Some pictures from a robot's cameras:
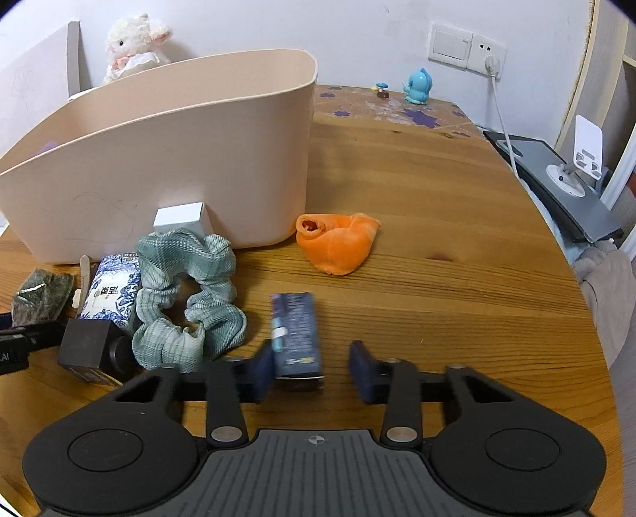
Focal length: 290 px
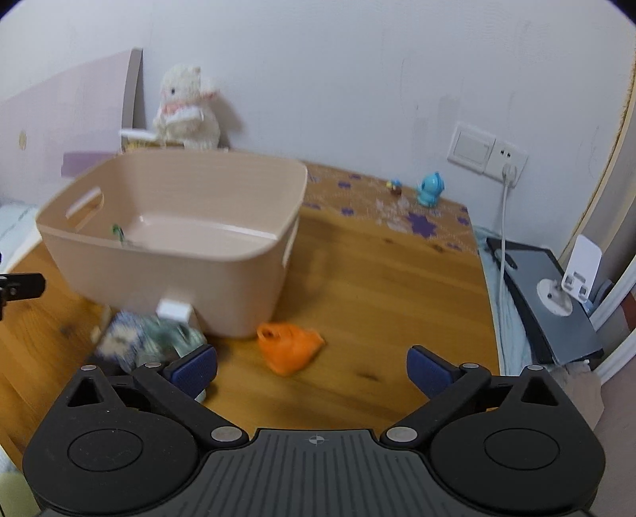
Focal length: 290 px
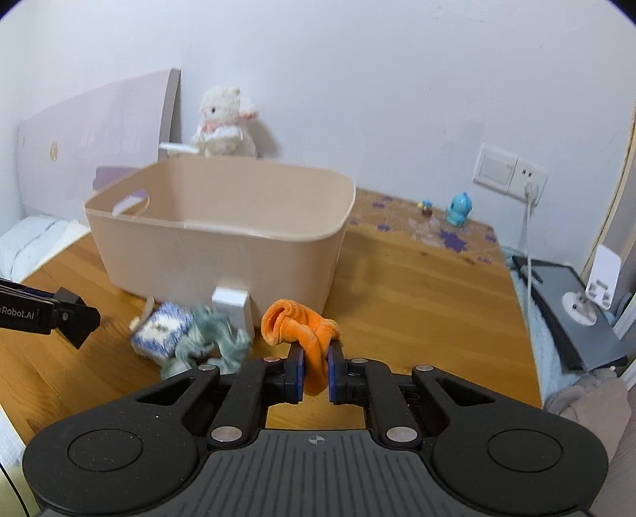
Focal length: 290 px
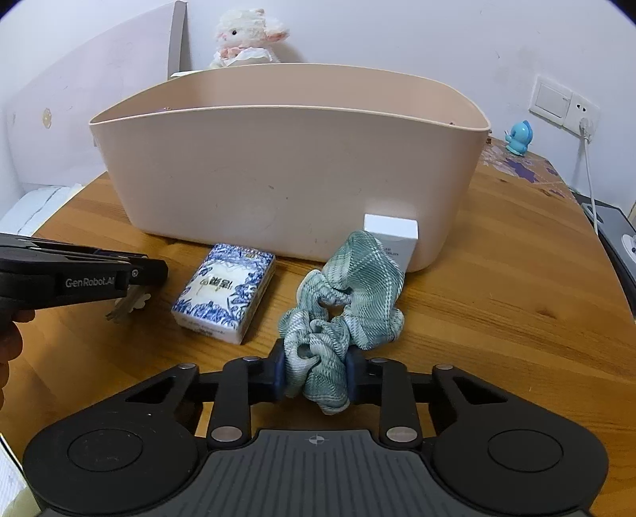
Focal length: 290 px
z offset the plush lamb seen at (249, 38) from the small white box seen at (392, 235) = 0.255 m
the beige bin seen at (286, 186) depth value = 0.162 m
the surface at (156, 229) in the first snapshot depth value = 0.160 m
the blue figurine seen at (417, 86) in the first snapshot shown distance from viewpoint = 0.442 m
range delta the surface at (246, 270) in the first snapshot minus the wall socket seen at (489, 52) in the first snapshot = -0.188 m
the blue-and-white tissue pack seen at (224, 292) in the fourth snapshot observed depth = 0.176 m
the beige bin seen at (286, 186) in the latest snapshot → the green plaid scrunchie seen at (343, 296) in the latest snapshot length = 0.072 m
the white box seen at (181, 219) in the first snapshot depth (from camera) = 0.160 m
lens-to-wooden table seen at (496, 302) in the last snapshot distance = 0.204 m
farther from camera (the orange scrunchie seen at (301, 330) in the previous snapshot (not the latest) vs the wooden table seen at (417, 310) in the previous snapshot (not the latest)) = the wooden table
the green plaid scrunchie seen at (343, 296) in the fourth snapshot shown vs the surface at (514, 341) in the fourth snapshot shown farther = the surface at (514, 341) in the fourth snapshot shown
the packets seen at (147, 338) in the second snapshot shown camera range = 0.238 m
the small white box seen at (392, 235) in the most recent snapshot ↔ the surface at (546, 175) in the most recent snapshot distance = 0.478 m
